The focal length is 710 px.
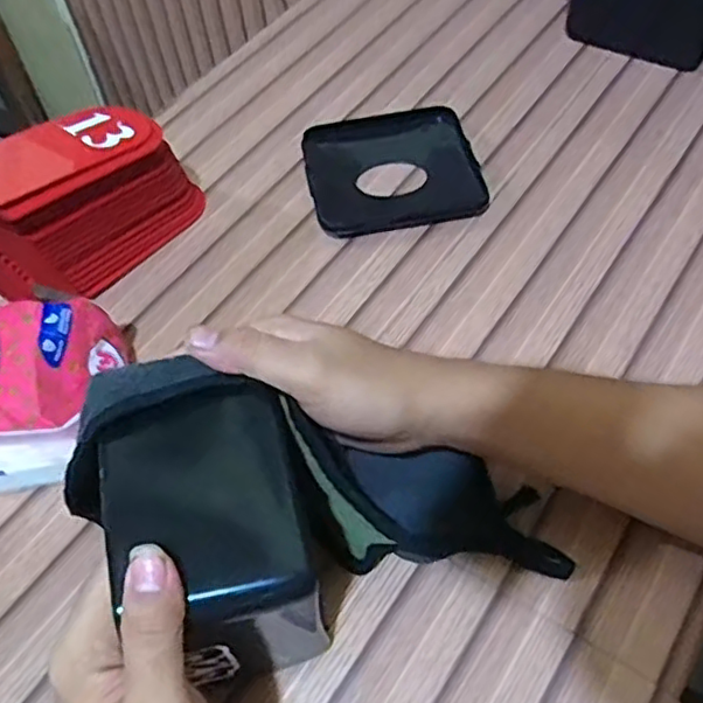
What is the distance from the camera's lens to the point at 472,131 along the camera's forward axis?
60.4 cm

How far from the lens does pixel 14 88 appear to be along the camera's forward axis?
1460 mm

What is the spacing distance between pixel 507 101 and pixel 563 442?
1.252 feet

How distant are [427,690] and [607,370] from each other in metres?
0.22

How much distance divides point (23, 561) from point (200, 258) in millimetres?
241

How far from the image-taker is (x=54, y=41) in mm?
1348

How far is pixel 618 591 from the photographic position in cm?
36.9

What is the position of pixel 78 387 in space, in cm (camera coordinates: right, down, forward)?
(-15.5, 2.1, 40.4)

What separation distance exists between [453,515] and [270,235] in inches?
10.26

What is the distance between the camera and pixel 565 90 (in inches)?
24.75

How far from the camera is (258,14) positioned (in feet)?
3.41

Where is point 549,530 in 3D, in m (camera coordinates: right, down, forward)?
(0.108, 0.098, 0.388)

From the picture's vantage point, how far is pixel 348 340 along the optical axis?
33.6 centimetres

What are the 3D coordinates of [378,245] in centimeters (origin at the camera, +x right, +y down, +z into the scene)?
(2.0, -7.7, 52.5)

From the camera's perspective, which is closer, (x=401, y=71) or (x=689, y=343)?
(x=689, y=343)

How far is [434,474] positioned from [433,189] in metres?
0.25

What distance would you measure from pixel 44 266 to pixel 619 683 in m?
0.41

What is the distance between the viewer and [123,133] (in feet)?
1.57

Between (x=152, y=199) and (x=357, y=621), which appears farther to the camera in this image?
(x=152, y=199)

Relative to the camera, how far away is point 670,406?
0.35 meters

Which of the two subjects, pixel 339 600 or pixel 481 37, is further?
pixel 481 37

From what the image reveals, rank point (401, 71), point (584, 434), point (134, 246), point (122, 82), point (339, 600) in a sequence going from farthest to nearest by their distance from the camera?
point (122, 82), point (401, 71), point (134, 246), point (339, 600), point (584, 434)

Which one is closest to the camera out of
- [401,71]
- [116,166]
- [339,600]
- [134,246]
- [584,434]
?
[584,434]
